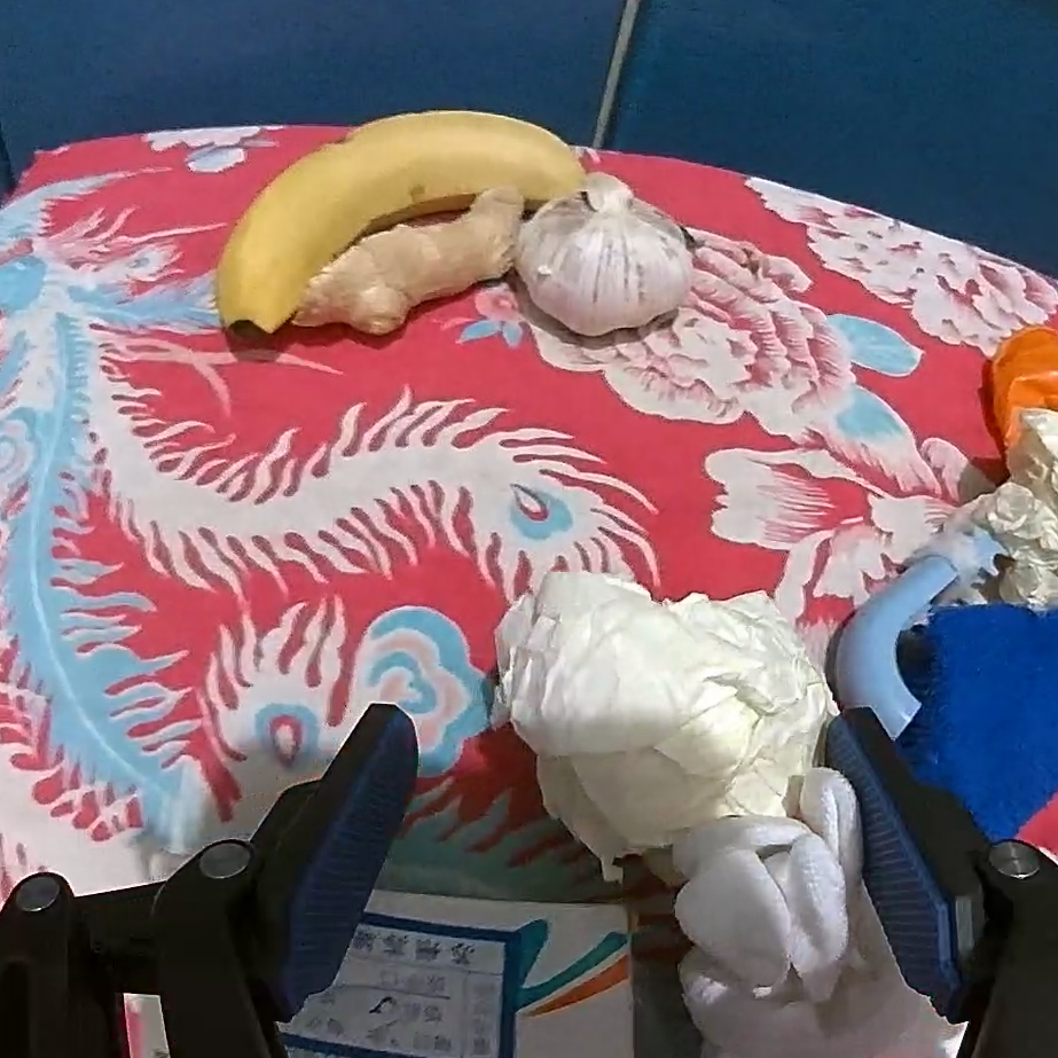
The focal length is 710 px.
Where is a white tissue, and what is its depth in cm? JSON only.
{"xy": [658, 721], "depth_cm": 10.5}
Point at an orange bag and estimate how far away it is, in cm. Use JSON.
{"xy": [1034, 369], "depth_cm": 23.7}
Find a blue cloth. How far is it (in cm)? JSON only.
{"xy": [1016, 690], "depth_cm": 14.8}
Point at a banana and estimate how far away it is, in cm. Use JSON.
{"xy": [398, 167], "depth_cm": 20.7}
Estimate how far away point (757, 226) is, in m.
0.280
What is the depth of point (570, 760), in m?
0.116
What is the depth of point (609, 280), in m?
0.196
